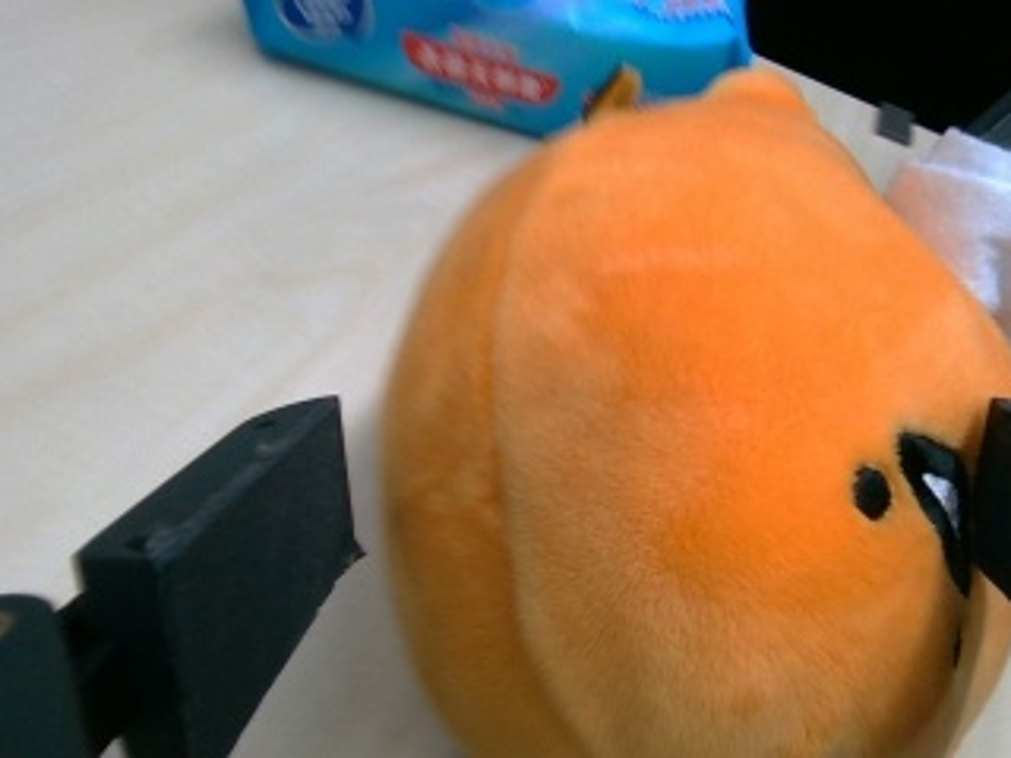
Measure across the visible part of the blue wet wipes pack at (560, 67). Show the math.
Real span: about 16.4 cm
Edges: (314, 67), (731, 67)
Span in the image = 731 - 314 = 417 px
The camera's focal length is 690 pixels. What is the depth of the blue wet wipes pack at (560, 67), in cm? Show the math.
Distance = focal length * real span / span in the image = 690 * 16.4 / 417 = 27.1 cm
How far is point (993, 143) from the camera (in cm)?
13.1
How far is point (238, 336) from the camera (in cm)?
18.3
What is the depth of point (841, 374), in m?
0.09
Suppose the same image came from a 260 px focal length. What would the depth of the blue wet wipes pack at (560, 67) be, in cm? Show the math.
Distance = focal length * real span / span in the image = 260 * 16.4 / 417 = 10.2 cm
